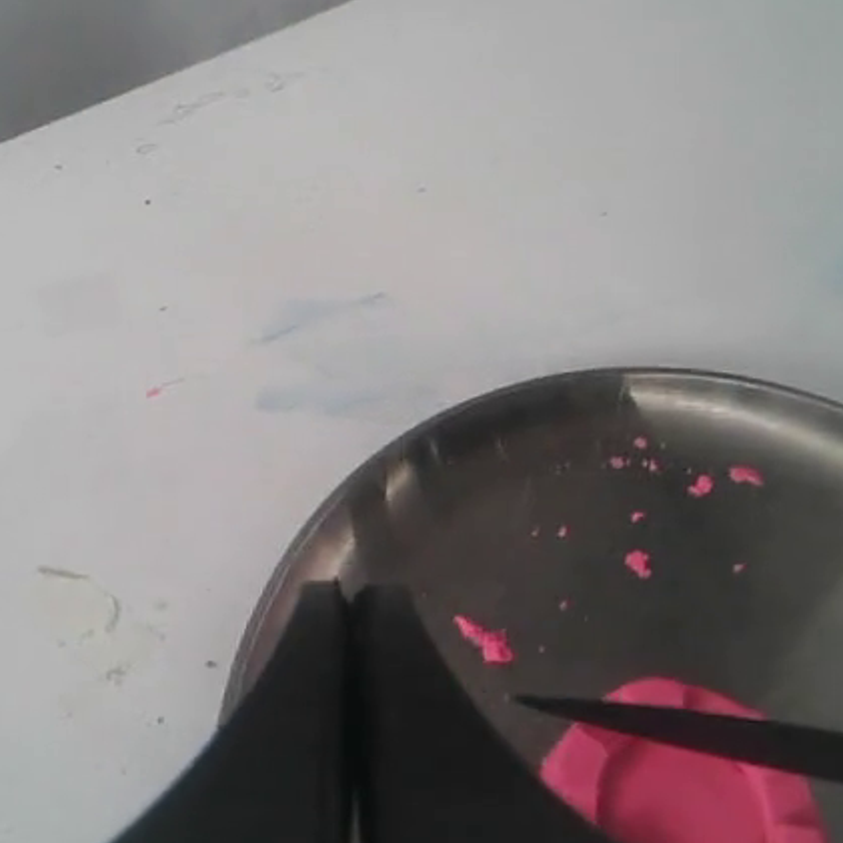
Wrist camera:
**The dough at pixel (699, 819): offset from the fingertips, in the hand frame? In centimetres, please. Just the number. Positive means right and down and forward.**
+8.2, +10.0, +7.9

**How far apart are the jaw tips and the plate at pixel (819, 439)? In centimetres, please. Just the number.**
25.2

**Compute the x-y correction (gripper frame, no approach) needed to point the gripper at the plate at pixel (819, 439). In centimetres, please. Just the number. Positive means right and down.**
+15.3, +5.4

